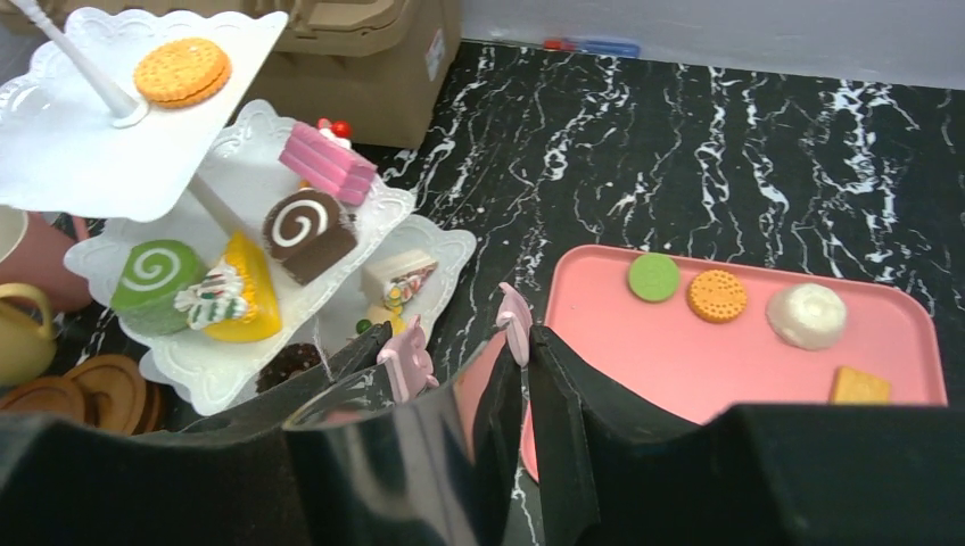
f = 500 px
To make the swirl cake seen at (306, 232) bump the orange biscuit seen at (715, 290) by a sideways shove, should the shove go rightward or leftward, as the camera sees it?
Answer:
rightward
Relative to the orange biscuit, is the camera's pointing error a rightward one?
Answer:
no
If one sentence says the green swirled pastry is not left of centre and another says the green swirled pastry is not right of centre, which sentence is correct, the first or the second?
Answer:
the second
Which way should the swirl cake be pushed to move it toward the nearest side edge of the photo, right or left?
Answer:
left
